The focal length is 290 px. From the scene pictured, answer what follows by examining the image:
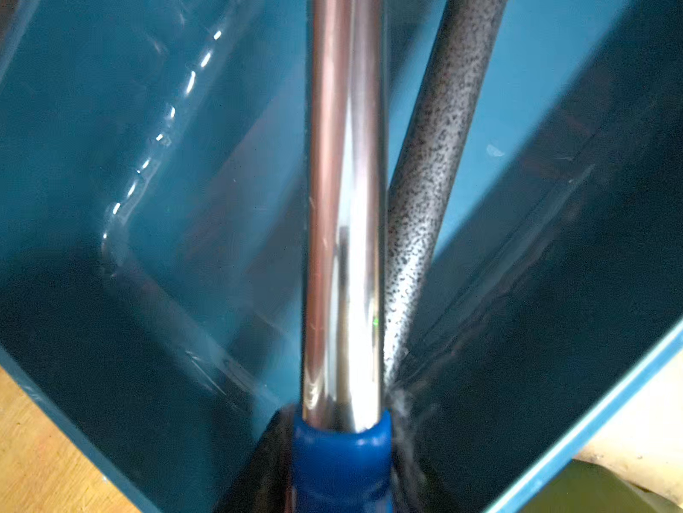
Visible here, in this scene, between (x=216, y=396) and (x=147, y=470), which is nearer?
(x=147, y=470)

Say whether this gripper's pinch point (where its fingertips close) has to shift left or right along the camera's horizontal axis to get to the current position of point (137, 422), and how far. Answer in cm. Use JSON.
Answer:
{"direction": "left", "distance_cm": 9.0}

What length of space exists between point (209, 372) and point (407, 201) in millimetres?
153

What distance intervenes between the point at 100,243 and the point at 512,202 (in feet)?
0.782

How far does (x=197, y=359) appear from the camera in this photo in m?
0.174

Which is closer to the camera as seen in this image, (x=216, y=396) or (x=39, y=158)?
(x=39, y=158)

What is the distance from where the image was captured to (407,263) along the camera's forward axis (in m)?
0.103

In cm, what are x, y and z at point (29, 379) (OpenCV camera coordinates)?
(-12.8, 4.7, 11.1)

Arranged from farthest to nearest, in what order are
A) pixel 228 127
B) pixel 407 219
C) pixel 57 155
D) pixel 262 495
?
pixel 228 127 → pixel 57 155 → pixel 407 219 → pixel 262 495

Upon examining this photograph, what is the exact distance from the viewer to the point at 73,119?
127mm

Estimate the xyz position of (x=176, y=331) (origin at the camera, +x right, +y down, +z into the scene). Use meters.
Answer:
(-0.103, 0.044, 0.174)

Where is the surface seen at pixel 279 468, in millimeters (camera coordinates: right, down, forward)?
(-15, 47, 67)

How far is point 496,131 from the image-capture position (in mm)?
156

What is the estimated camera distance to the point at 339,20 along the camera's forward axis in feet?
0.230

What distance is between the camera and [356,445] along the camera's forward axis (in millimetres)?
65

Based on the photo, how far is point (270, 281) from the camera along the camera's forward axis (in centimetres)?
17.2

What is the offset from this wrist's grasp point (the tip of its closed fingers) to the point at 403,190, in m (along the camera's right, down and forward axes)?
(0.027, -0.073, 0.011)

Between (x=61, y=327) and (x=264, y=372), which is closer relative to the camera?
(x=61, y=327)

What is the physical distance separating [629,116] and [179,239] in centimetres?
25.2

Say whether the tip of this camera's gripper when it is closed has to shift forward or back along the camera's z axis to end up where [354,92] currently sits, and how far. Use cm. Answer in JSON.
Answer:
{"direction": "back", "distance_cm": 2.5}

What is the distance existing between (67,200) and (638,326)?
0.252m

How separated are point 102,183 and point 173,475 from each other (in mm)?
144

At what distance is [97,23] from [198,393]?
0.172 meters

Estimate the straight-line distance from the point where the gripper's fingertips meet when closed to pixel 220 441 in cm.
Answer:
8.9

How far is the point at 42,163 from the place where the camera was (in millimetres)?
125

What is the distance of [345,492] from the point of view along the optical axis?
6.4 cm

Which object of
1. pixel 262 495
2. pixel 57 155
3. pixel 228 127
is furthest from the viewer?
pixel 228 127
